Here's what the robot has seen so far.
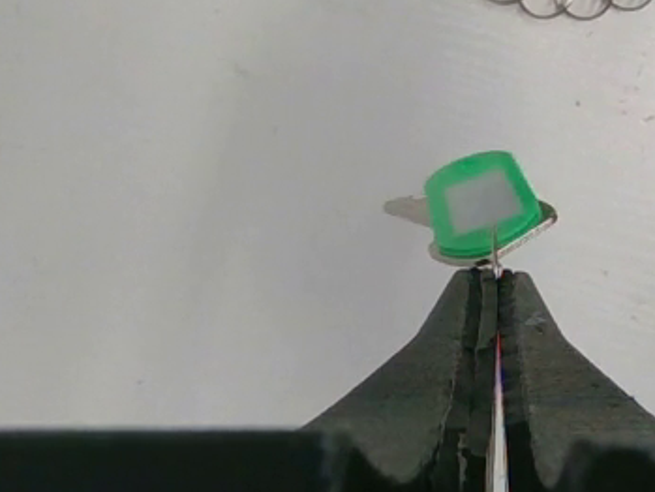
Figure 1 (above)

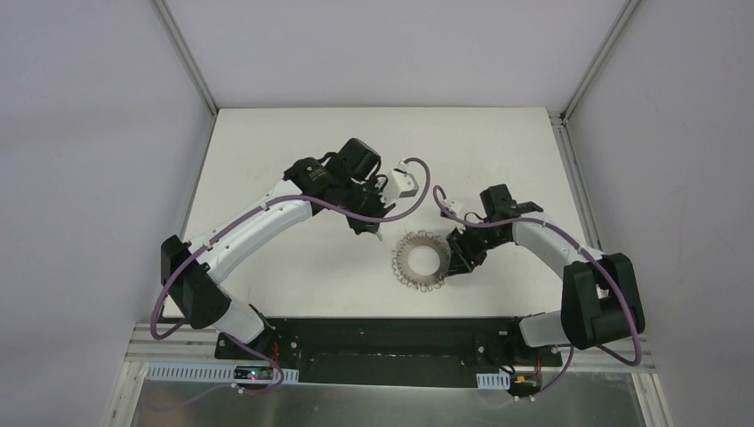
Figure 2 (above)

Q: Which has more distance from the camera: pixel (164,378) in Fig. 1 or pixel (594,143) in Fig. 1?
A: Probably pixel (164,378) in Fig. 1.
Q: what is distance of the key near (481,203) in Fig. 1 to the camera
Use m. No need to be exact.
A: About 0.16 m.
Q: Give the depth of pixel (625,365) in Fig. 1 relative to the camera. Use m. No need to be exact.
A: Approximately 0.35 m.
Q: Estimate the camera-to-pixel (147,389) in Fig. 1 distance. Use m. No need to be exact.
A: Depth: 0.38 m.
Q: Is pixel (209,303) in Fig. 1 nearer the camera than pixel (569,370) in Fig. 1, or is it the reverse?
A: Pixel (569,370) in Fig. 1 is closer.
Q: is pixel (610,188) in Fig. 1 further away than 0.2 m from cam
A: Yes
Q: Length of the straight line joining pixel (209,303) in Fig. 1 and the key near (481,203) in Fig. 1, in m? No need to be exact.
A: It comes to 0.22 m.
